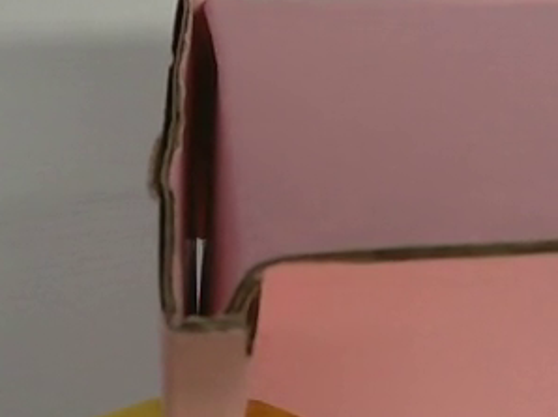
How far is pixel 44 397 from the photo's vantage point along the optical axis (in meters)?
0.22

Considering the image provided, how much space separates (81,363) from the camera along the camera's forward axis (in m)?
0.23

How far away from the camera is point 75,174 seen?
0.848ft

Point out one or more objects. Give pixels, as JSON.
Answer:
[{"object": "paper box", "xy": [495, 111]}]

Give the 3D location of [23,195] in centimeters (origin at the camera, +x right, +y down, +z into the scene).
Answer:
(-8.9, -0.4, 24.7)

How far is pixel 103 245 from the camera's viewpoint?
249 mm

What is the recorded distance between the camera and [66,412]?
0.22 meters

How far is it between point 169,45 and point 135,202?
0.08m

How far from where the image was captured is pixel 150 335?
0.24 metres

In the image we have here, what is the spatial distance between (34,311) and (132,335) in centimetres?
3.2

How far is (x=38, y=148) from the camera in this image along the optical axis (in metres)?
0.26

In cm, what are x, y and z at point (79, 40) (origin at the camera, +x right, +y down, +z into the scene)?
(-8.1, -6.9, 29.0)

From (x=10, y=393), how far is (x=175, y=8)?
7.10 inches

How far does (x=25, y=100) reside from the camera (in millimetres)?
267
